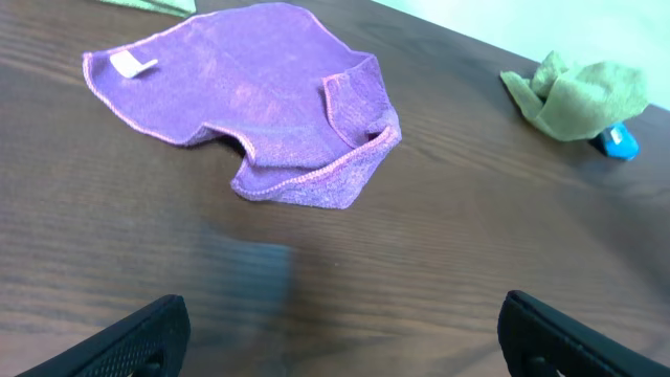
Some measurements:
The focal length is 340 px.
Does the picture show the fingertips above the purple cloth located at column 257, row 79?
No
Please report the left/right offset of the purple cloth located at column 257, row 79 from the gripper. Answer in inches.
Left by 3.2 in
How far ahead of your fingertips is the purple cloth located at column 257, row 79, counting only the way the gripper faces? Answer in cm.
28.5 cm
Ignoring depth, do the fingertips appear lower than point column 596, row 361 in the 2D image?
No
